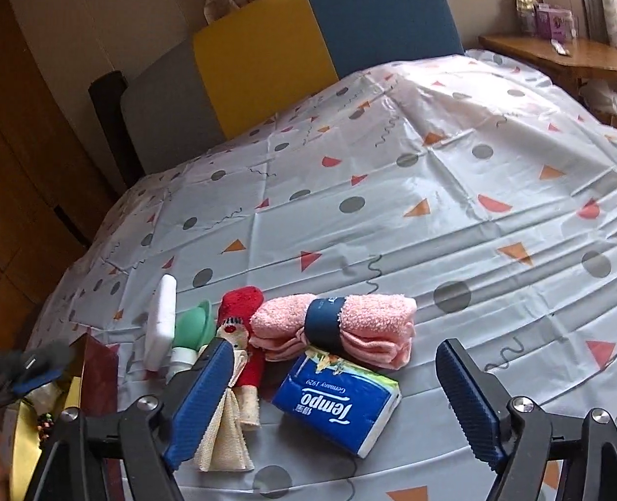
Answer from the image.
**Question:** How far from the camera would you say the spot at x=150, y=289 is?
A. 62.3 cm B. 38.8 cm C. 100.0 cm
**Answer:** B. 38.8 cm

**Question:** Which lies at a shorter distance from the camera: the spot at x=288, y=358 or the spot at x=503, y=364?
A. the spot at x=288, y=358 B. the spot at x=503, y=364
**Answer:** B. the spot at x=503, y=364

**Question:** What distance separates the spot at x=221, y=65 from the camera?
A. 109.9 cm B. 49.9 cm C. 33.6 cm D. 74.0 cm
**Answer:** D. 74.0 cm

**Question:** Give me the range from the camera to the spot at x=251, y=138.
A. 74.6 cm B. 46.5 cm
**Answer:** A. 74.6 cm

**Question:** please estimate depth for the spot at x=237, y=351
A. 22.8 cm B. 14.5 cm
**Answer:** A. 22.8 cm

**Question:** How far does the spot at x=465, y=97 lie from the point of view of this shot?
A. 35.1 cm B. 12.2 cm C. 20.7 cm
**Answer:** A. 35.1 cm

